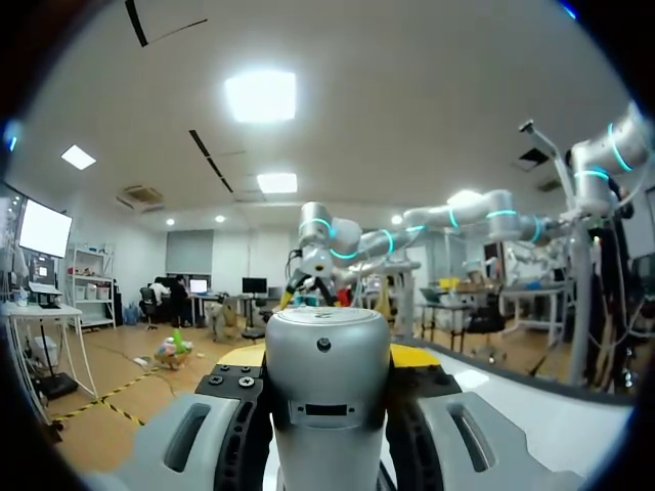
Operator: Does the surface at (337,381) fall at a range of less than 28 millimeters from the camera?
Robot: nope
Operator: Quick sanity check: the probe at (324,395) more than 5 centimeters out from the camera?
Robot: yep
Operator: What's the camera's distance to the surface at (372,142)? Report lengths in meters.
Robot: around 2.384 meters
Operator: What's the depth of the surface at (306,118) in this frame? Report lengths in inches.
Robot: around 75.7 inches
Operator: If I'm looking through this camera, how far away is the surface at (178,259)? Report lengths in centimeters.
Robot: around 436.5 centimeters
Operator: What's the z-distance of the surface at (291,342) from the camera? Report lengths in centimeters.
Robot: around 7.1 centimeters
